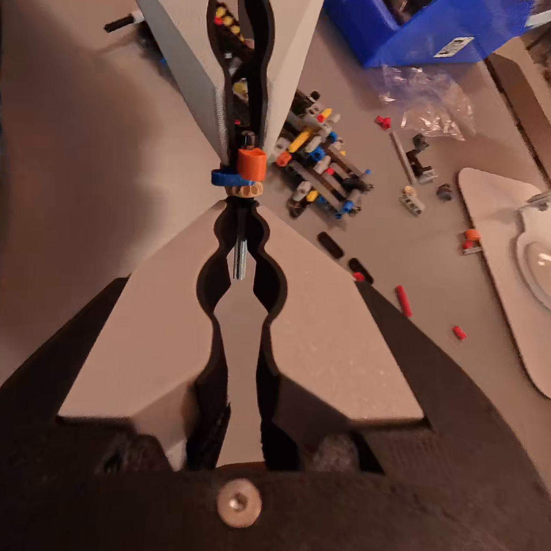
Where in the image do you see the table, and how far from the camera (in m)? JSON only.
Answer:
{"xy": [95, 134], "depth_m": 0.205}

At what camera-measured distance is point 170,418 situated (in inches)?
2.67

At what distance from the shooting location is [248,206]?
127 millimetres

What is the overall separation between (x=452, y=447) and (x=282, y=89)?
0.10 meters

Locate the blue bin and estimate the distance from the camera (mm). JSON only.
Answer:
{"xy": [420, 38], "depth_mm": 358}

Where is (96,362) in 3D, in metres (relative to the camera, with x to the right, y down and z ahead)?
(-0.035, 0.016, 0.071)

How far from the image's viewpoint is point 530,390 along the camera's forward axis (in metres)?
0.34

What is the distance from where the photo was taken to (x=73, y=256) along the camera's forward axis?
0.593 feet

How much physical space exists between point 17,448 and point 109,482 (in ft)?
0.06

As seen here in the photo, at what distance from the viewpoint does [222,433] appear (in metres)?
0.19

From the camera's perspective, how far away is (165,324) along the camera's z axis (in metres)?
0.08

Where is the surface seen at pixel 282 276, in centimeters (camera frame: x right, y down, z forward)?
(0.1, 0.0, 9.7)

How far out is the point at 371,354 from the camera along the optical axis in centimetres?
7.9

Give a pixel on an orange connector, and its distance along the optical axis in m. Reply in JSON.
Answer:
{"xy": [251, 162], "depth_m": 0.114}

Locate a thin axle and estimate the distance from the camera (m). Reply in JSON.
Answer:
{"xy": [240, 258], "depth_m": 0.140}

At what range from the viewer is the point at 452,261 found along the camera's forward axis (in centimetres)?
34.3
